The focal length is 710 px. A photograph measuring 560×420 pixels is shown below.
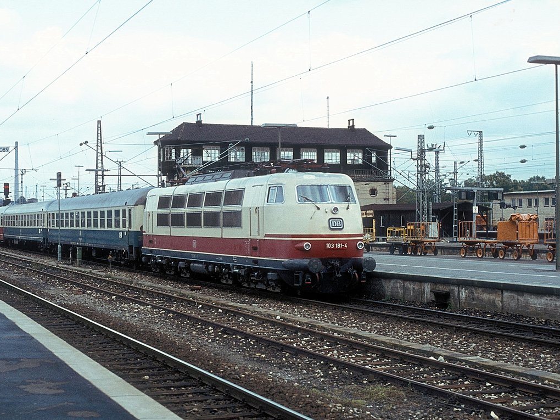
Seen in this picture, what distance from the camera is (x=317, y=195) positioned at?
19.1m

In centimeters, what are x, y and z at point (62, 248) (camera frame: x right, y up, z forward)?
(-1386, -249, 4517)

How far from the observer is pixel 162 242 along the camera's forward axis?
26.3 m

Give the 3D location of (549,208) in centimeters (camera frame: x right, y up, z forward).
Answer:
(2709, 17, 7231)

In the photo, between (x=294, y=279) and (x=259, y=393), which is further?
(x=294, y=279)

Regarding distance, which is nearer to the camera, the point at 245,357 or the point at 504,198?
the point at 245,357

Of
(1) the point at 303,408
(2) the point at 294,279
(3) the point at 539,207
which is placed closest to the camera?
(1) the point at 303,408

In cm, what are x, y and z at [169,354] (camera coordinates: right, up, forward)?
(-173, -227, 1110)

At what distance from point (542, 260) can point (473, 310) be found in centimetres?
2048

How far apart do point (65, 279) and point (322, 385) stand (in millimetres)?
18792

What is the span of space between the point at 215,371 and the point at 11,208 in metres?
50.6

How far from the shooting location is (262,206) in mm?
19197

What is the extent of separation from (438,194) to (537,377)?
48.2 m

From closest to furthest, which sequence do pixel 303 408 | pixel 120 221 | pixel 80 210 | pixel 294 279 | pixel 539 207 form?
1. pixel 303 408
2. pixel 294 279
3. pixel 120 221
4. pixel 80 210
5. pixel 539 207

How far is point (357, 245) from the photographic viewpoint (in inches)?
748

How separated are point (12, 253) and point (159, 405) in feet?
146

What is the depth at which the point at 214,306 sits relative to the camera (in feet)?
58.3

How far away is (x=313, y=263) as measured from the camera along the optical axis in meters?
17.9

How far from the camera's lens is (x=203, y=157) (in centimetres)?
7771

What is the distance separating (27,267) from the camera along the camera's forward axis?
113ft

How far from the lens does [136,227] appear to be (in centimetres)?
2990

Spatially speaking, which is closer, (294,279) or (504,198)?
(294,279)

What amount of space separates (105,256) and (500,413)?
111 ft
